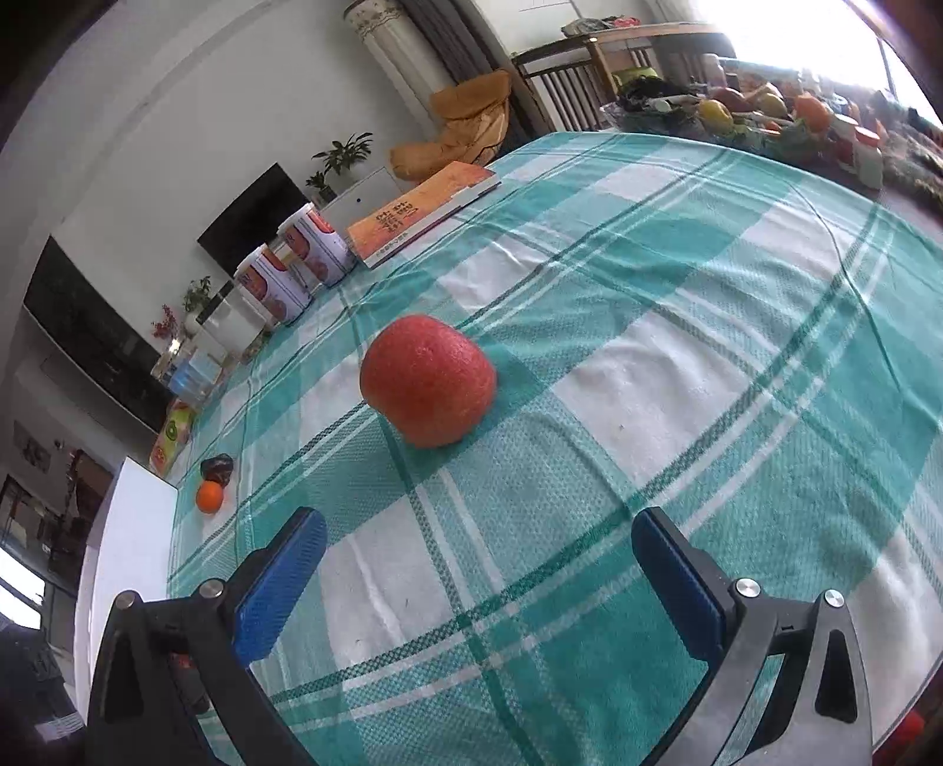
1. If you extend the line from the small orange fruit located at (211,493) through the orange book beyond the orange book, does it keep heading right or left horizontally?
right
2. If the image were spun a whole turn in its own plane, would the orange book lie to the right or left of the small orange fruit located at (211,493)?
right
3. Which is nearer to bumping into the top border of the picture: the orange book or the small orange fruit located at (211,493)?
the orange book
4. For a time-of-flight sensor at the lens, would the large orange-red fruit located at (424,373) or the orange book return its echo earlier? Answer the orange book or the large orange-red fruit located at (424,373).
the large orange-red fruit
